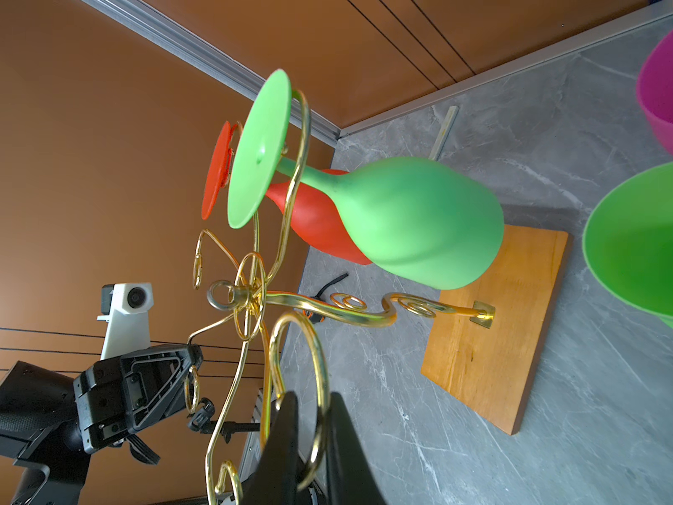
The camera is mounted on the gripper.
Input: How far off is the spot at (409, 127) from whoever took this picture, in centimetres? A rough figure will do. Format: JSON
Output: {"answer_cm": 58}
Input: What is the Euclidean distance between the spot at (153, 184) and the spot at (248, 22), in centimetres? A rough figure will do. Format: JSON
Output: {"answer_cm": 37}
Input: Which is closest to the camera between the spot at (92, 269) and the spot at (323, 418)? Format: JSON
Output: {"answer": "spot at (323, 418)"}
